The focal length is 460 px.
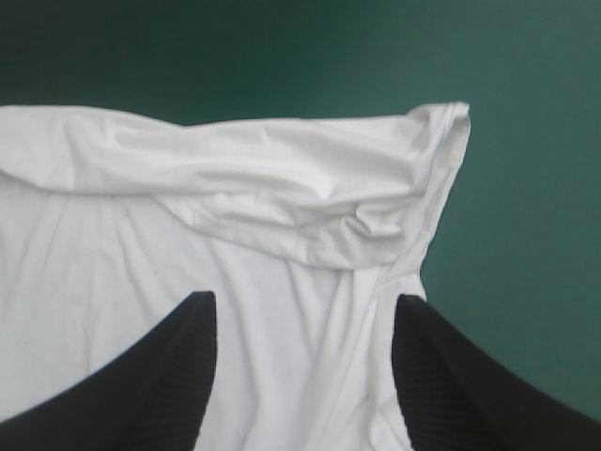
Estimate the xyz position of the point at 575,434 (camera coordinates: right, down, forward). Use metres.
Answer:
(0.037, 0.031, 0.063)

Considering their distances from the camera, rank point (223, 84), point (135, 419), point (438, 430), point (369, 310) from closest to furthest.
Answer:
point (135, 419)
point (438, 430)
point (369, 310)
point (223, 84)

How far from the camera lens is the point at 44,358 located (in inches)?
16.94

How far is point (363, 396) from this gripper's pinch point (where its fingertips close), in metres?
0.276

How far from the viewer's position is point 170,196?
0.445 meters

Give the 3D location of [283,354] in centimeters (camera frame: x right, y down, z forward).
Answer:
(-1.4, 12.6, 38.7)

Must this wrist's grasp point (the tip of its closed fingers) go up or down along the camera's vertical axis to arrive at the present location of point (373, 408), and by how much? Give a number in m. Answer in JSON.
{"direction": "down", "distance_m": 0.126}

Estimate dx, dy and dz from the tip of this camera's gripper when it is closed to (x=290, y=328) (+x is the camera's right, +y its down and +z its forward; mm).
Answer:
(-9, 73, 270)

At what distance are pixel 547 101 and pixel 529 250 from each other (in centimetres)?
13.1

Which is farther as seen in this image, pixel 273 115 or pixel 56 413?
pixel 273 115

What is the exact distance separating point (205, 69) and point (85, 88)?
0.460 ft

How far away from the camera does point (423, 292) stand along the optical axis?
0.377m

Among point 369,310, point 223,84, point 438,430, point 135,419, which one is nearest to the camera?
point 135,419

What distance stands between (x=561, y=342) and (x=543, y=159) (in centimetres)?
14.5

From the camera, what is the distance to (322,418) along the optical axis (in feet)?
1.204

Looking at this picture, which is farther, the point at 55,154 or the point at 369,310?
the point at 55,154

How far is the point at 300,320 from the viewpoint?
393 millimetres

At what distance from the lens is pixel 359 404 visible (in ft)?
1.198

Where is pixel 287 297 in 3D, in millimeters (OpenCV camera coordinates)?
(-10, 81, 400)

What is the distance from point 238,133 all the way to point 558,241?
11.52 inches

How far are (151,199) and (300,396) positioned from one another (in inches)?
8.95

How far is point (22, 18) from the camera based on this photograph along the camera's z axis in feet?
1.878

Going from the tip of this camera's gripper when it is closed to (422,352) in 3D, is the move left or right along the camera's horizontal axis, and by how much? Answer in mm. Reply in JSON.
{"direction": "right", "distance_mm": 24}

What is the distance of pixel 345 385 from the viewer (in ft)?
1.220

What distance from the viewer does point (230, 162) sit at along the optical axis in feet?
1.449

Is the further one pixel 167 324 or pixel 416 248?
pixel 416 248

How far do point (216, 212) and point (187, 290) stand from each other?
0.244 ft
